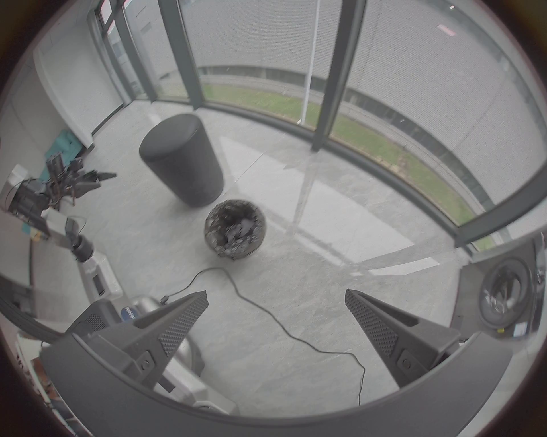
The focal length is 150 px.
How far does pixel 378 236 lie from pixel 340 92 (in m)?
0.893

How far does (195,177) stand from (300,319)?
84.4 centimetres

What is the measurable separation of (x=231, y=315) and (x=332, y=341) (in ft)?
1.688

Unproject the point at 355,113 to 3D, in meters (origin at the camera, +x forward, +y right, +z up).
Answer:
(0.711, 0.512, 0.647)

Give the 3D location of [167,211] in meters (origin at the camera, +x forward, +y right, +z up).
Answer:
(0.859, -0.710, 0.048)

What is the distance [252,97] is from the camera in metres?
1.012

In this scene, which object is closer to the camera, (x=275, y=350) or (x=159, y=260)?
(x=275, y=350)

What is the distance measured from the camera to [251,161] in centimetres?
101.3

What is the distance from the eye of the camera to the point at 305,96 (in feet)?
2.602

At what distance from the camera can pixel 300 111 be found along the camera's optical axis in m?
0.917

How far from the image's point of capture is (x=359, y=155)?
3.079 feet

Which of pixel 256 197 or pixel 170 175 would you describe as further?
pixel 256 197

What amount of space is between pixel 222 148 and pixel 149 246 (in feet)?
2.942

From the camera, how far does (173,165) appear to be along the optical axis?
0.506 m

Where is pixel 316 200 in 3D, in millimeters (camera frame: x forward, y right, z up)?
(884, 272, 111)

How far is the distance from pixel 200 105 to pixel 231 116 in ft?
1.592

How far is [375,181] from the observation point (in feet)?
3.118

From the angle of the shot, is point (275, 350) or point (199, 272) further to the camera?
point (199, 272)

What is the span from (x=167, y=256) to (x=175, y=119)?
75.1cm

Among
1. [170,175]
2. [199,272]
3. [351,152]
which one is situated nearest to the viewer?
[170,175]

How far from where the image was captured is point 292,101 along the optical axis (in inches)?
34.94

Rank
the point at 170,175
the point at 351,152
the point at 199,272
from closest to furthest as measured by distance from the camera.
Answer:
the point at 170,175 < the point at 199,272 < the point at 351,152

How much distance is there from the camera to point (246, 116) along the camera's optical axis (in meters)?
1.184
